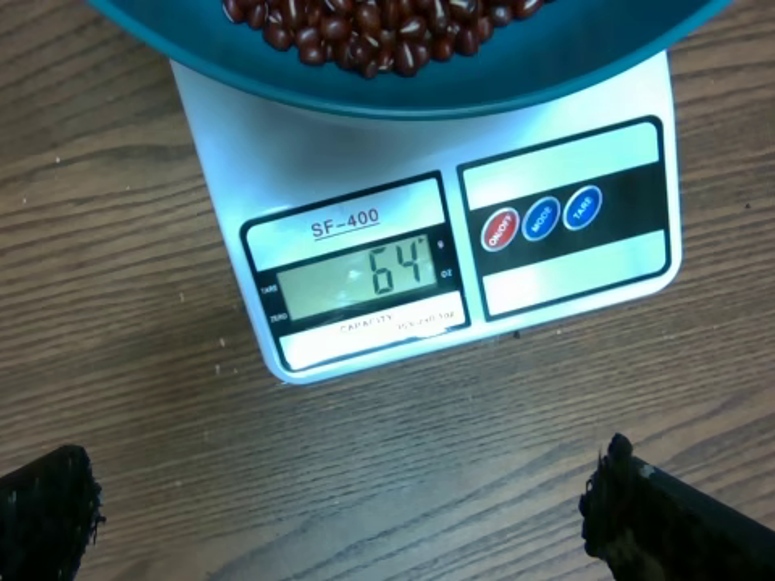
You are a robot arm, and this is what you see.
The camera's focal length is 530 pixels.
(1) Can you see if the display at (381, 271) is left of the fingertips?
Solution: nope
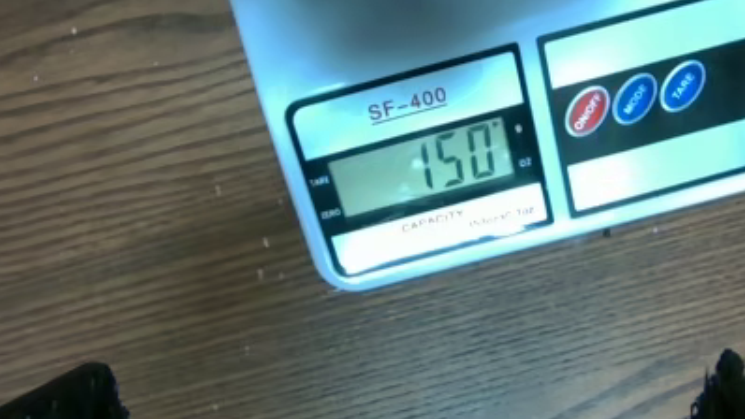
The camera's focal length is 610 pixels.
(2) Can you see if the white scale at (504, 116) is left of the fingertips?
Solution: nope
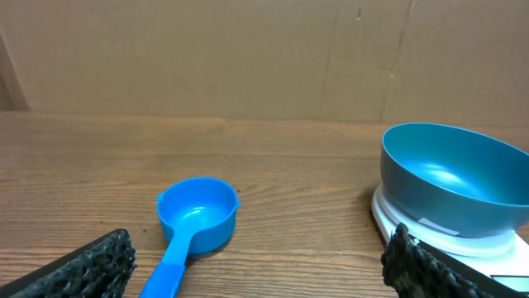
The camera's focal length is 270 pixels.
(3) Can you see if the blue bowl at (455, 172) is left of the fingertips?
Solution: nope
